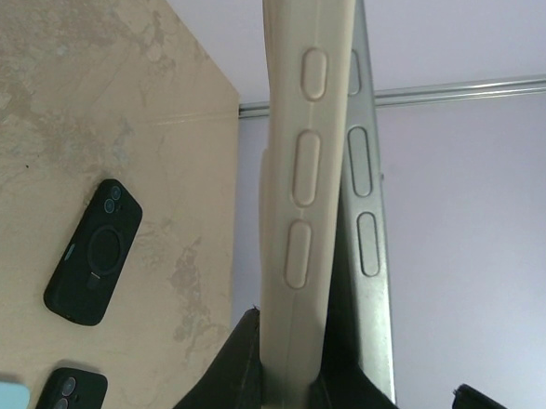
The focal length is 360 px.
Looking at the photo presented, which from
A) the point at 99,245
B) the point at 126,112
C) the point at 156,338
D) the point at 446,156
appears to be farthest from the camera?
the point at 446,156

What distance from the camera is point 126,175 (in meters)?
0.45

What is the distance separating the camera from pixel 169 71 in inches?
21.74

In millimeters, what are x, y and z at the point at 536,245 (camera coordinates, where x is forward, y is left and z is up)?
(696, -514, -81)

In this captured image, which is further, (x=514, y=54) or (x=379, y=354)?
(x=514, y=54)

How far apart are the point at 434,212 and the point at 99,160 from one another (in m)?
0.64

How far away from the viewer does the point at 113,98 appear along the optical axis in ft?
1.41

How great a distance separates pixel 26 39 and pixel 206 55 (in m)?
0.40

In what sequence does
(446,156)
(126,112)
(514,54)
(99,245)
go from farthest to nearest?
(446,156)
(514,54)
(126,112)
(99,245)

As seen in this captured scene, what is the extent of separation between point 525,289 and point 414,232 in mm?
227

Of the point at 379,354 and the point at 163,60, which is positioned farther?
the point at 163,60

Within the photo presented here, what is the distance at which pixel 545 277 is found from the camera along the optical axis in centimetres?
68.3

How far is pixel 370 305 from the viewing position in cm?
6.5

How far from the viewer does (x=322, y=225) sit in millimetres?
58

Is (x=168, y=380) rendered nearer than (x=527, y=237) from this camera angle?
Yes

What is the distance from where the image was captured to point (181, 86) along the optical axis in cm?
58.9

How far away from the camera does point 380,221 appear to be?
0.211ft

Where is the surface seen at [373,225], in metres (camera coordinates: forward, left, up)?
(0.064, -0.018, -0.004)

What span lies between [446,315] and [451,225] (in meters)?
0.18

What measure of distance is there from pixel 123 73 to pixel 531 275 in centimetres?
78.6

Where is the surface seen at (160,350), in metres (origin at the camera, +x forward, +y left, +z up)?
(0.511, 0.157, -0.205)

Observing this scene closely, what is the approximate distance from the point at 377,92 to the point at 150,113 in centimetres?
52.2

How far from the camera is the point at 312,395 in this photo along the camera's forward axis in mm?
66
